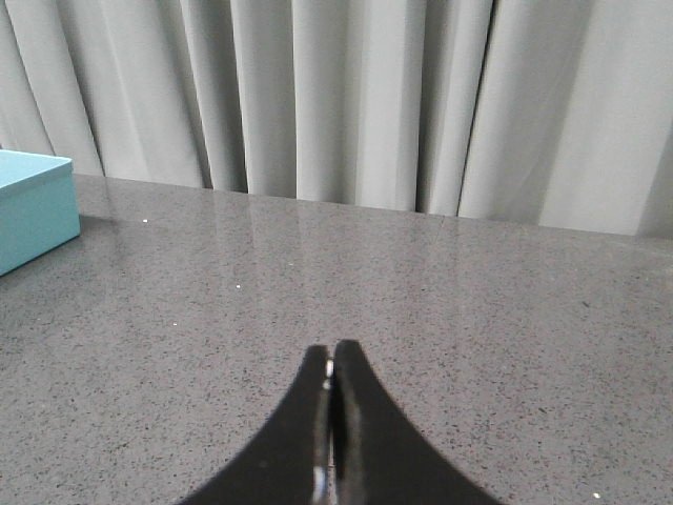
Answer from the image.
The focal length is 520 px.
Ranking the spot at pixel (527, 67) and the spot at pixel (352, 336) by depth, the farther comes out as the spot at pixel (527, 67).
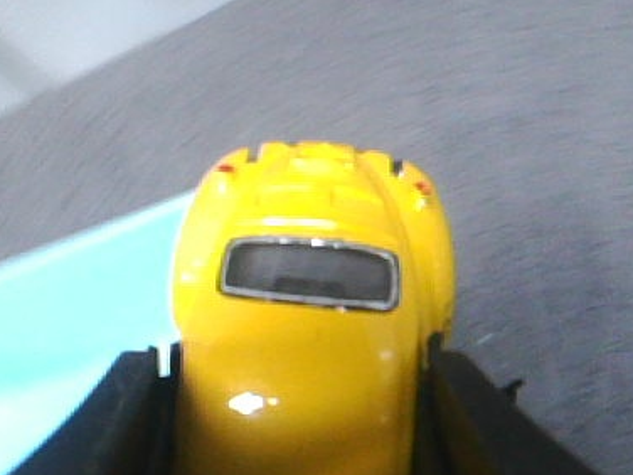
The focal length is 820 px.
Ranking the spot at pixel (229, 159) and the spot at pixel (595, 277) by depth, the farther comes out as the spot at pixel (595, 277).
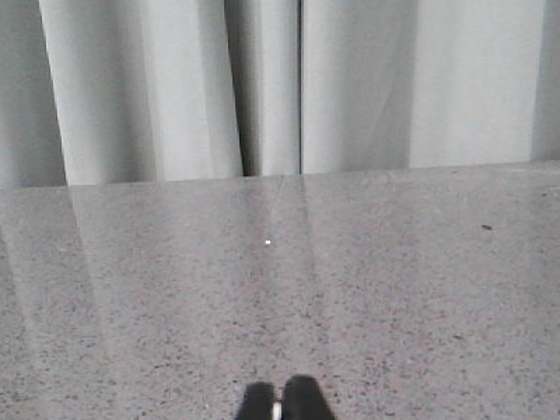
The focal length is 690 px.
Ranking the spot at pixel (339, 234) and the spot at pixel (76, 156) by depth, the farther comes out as the spot at pixel (76, 156).
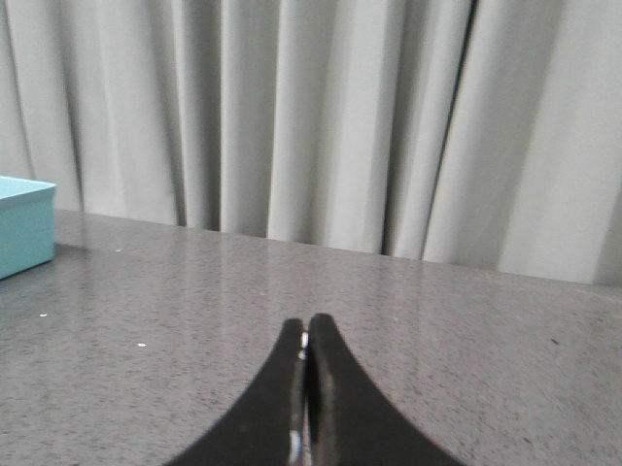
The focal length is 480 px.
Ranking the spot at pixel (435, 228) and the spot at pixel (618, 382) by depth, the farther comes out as the spot at pixel (435, 228).
